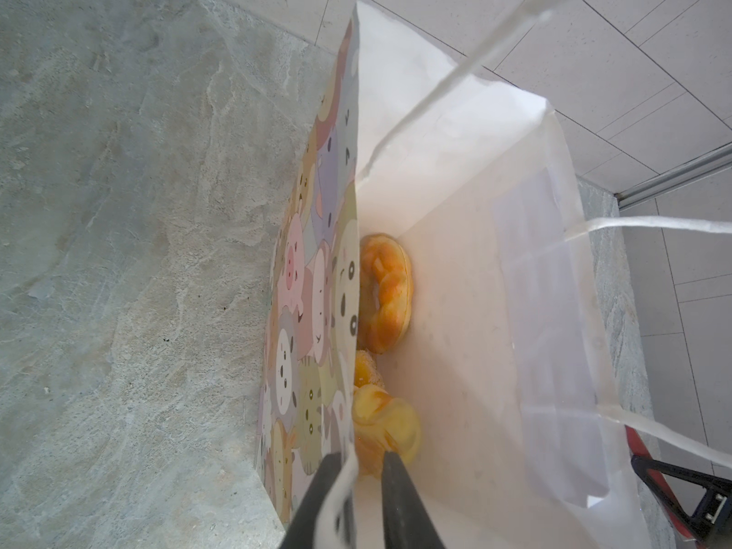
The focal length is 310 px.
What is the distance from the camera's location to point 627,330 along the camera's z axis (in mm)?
667

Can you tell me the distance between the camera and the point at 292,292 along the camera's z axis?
0.684 feet

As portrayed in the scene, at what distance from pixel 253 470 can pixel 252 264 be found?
0.637ft

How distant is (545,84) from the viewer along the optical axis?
55.1 cm

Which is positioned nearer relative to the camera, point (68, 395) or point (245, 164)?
point (68, 395)

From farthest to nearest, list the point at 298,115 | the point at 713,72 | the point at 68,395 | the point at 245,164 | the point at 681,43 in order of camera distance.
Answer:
the point at 713,72
the point at 681,43
the point at 298,115
the point at 245,164
the point at 68,395

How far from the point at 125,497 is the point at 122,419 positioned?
5.9cm

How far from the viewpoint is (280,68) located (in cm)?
41.9

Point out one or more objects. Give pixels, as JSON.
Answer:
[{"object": "loaf", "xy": [386, 423]}]

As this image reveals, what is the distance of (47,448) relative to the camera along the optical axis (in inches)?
9.30

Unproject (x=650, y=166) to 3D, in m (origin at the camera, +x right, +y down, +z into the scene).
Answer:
(0.635, -0.224, 0.692)

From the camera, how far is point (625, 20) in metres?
0.455

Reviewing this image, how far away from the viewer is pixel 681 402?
63.1cm

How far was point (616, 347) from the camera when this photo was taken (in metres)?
0.636

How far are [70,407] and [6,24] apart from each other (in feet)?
1.112

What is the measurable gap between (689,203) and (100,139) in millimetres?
1063

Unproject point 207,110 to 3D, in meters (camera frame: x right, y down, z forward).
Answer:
(-0.183, -0.176, 0.361)
